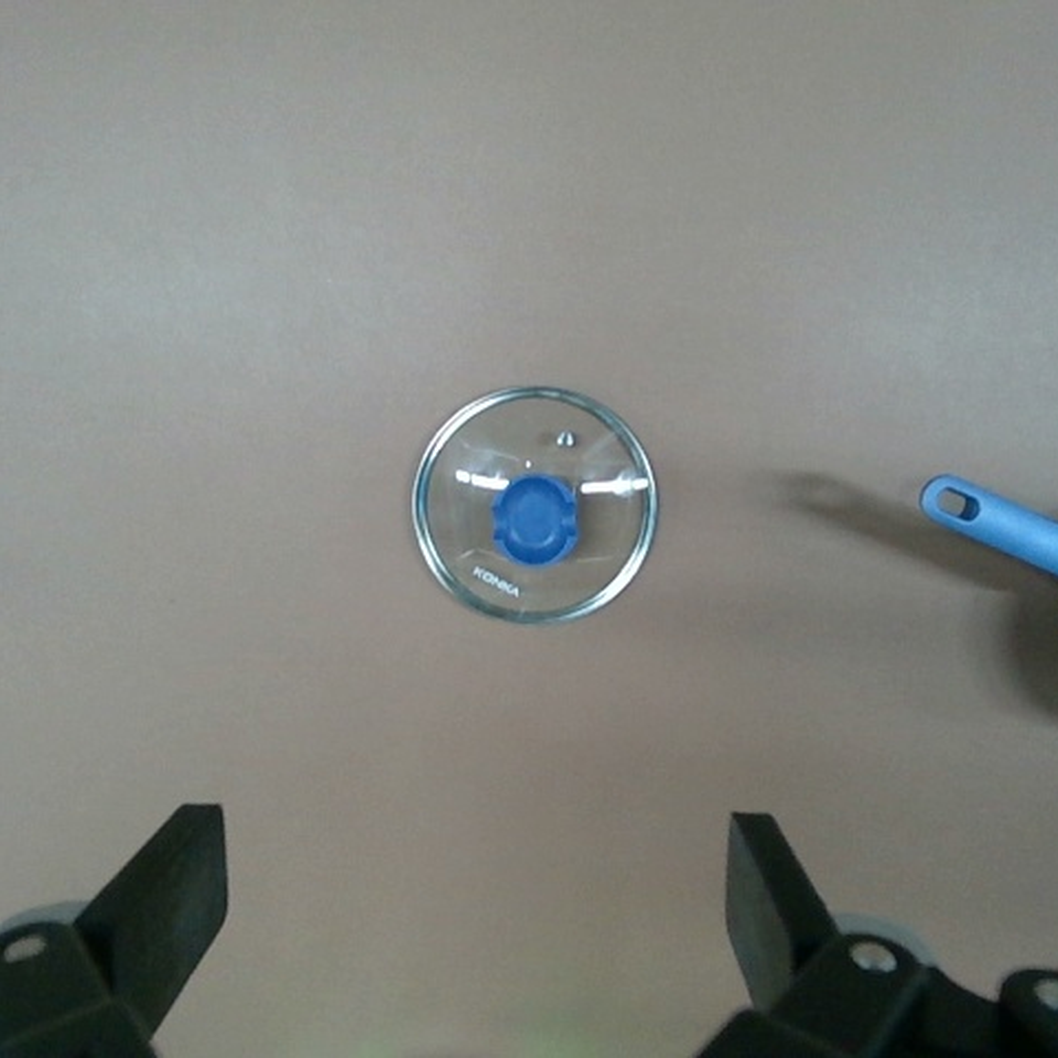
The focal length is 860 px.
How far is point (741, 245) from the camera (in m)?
0.586
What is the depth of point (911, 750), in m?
0.656
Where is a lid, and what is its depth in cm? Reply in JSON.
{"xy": [536, 490], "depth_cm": 56.3}
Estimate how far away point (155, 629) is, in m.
0.633
